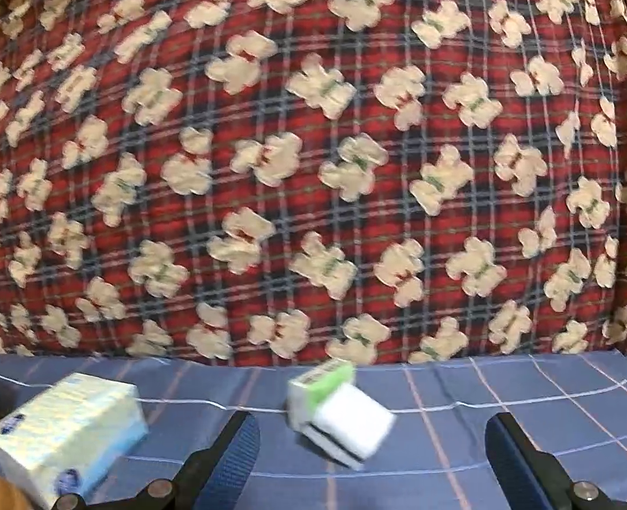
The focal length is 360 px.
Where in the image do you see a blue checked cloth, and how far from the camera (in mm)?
[423, 502], 186 mm

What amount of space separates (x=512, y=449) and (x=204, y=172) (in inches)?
15.15

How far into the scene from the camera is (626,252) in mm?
375

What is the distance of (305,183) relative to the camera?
39.0 cm

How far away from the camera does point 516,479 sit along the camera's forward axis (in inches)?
2.69

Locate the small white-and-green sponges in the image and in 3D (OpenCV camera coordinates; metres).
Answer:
(341, 420), at (0.018, 0.118, 0.236)

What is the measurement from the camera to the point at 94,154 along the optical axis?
372 mm

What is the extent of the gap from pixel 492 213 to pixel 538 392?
220 millimetres

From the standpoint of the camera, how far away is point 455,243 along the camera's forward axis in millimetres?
402

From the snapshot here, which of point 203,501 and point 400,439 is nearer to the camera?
point 203,501

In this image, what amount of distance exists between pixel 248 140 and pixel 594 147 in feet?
1.51

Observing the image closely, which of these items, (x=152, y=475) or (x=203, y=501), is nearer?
(x=203, y=501)

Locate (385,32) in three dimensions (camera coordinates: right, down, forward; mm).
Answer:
(71, -273, 363)

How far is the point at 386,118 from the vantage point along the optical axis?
14.90 inches

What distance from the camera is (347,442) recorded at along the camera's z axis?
227 mm

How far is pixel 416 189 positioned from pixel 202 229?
0.25 m

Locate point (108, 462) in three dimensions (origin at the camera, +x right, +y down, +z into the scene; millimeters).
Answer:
(-174, 152, 216)

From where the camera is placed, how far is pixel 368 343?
0.43 metres
